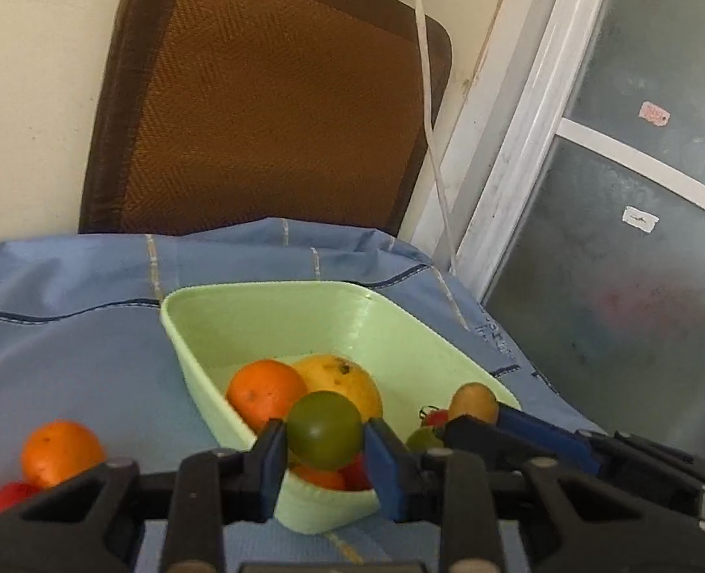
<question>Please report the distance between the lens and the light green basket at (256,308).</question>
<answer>approx. 30.8cm</answer>
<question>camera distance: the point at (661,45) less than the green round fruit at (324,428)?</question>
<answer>no</answer>
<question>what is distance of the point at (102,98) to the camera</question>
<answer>approx. 30.9cm</answer>
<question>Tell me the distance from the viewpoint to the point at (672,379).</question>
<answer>approx. 42.8cm</answer>
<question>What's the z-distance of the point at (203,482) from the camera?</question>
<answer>approx. 8.5cm</answer>
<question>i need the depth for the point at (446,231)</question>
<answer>approx. 61.5cm</answer>
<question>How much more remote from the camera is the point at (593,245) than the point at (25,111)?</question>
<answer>approx. 20.6cm</answer>
